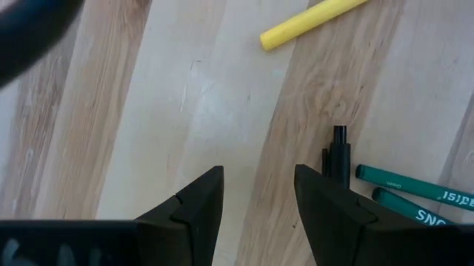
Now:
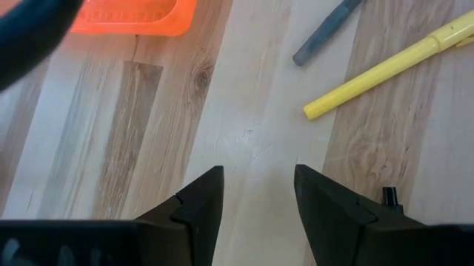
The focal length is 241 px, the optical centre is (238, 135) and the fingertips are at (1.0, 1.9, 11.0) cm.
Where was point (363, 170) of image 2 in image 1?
[316, 108]
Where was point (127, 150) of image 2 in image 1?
[48, 82]
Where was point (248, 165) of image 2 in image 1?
[196, 101]
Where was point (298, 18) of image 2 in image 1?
out of view
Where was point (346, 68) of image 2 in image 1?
out of view
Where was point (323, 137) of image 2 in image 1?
[279, 71]
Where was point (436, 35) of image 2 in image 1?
out of view
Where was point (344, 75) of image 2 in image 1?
[308, 0]
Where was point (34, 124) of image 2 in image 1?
out of view
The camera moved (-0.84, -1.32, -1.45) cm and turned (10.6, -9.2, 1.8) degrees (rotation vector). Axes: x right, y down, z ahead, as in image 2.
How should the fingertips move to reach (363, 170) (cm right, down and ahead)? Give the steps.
In image 1: (316, 108)
Lens distortion: small
With the camera's turn undone = (316, 108) rotated by (-10.6, 9.2, -1.8) degrees = (361, 149)
Disparity in y = 149 - 170 = -21 px
Pixels from centre = 149 - 135 = 14 px
Depth = (focal length × move down - pixels from centre × move ahead) / disparity = (241 × (-1.32) - 14 × (-1.45)) / (-21) = (-318.12 - (-20.3)) / (-21) = -297.82 / (-21) = 14.2 cm
Right of the camera = (x - centre x) × depth / focal length = (363 - 238) × 14.2 / 241 = 7.4 cm
Down from the camera = (y - centre y) × depth / focal length = (170 - 135) × 14.2 / 241 = 2.1 cm
From the fingertips = (right, down, depth) - fingertips = (7.4, 2.1, 14.2) - (1.0, 1.9, 11.0) = (6.4, 0.2, 3.2) cm
If I closed now, would that point be between the fingertips? no
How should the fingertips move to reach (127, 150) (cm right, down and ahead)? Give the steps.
In image 1: (48, 82)
Lens distortion: small
With the camera's turn undone = (48, 82) rotated by (-10.6, 9.2, -1.8) degrees = (106, 135)
Disparity in x = 106 - 127 = -21 px
Pixels from centre = 106 - 238 = -132 px
Depth = (focal length × move right - pixels from centre × move ahead) / disparity = (241 × (-0.84) - (-132) × (-1.45)) / (-21) = (-202.44 - 191.4) / (-21) = -393.84 / (-21) = 18.8 cm
Right of the camera = (x - centre x) × depth / focal length = (127 - 238) × 18.8 / 241 = -8.7 cm
Down from the camera = (y - centre y) × depth / focal length = (150 - 135) × 18.8 / 241 = 1.2 cm
From the fingertips = (right, down, depth) - fingertips = (-8.7, 1.2, 18.8) - (1.0, 1.9, 11.0) = (-9.7, -0.7, 7.8) cm
If I closed now, would that point be between the fingertips? no
